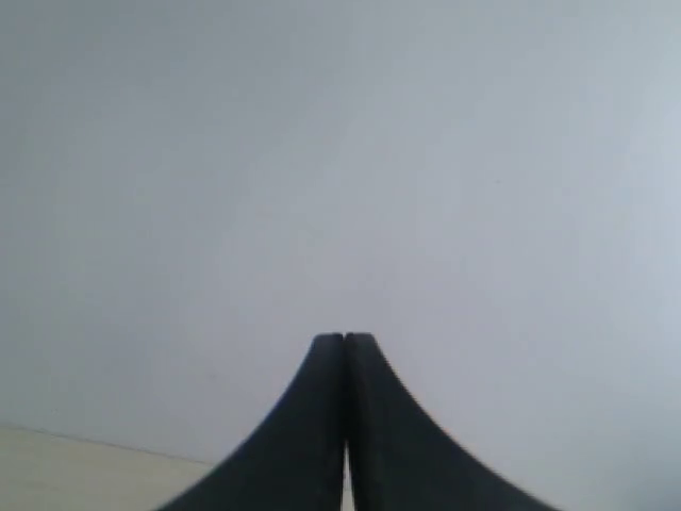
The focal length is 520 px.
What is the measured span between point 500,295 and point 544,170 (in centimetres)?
20.0

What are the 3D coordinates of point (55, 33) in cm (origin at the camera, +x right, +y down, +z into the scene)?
(-30.2, -21.2, 56.6)

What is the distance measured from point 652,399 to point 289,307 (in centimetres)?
70.9

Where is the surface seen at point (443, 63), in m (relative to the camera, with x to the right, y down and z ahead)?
(0.139, -0.224, 0.700)

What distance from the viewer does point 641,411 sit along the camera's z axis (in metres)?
0.957

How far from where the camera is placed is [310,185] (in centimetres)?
68.9

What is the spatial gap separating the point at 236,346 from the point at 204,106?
1.041 ft

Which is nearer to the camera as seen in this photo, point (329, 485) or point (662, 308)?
point (329, 485)

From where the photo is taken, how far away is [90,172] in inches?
24.08

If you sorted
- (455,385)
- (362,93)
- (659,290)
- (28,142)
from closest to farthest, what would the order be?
(28,142) < (362,93) < (455,385) < (659,290)

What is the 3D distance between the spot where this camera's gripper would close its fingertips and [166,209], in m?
0.570

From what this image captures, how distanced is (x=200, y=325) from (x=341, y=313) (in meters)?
0.193

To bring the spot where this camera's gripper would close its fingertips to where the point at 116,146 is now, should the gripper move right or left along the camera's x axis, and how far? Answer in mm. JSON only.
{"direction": "left", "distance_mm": 259}

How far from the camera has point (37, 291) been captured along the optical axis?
24.66 inches

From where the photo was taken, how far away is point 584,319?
0.875 meters

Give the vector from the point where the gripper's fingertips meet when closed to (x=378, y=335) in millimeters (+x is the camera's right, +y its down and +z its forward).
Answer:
(57, 122, 652)

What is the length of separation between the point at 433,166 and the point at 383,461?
2.255 ft

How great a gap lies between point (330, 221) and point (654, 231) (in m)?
0.562

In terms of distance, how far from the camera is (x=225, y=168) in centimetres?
65.3

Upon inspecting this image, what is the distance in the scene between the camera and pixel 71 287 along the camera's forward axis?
0.636 m

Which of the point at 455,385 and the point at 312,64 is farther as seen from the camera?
the point at 455,385

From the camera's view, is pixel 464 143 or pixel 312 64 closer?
pixel 312 64

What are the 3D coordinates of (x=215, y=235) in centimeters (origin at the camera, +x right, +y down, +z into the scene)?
(-15.7, 0.6, 67.0)

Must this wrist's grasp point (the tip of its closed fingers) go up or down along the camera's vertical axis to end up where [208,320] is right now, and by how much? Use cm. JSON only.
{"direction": "down", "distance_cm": 8.6}

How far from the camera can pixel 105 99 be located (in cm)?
59.7

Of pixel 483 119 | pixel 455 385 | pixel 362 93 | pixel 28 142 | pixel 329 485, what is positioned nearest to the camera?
pixel 329 485

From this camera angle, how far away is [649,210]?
0.863 meters
